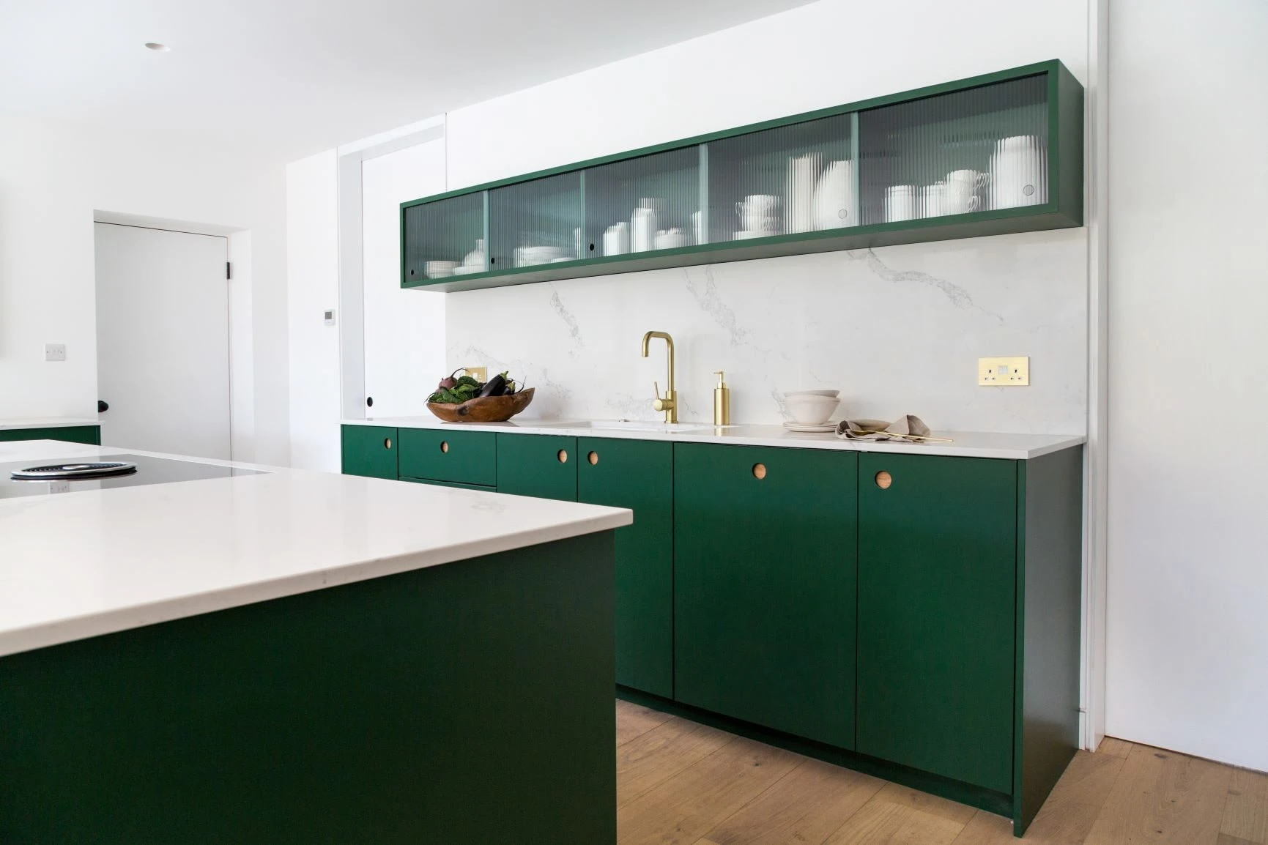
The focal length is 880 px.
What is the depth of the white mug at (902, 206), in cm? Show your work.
Edges: (900, 184), (900, 221)
Actual size ≈ 10.1 cm
Size in the image = 221 - 184 = 37 px
Distance = focal length * actual size / size in the image = 880 * 10.1 / 37 = 240.2 cm
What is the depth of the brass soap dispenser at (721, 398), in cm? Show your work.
Edges: (721, 370), (721, 426)
Actual size ≈ 19.4 cm
Size in the image = 426 - 370 = 56 px
Distance = focal length * actual size / size in the image = 880 * 19.4 / 56 = 304.9 cm
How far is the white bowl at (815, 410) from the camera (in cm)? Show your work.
Edges: (783, 403), (840, 401)
Actual size ≈ 16.8 cm
Size in the image = sqrt((840 - 783)^2 + (403 - 401)^2) = 57 px
Distance = focal length * actual size / size in the image = 880 * 16.8 / 57 = 259.4 cm
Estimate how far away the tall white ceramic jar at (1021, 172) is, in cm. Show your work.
Edges: (1017, 135), (1017, 207)
Actual size ≈ 18.3 cm
Size in the image = 207 - 135 = 72 px
Distance = focal length * actual size / size in the image = 880 * 18.3 / 72 = 223.7 cm
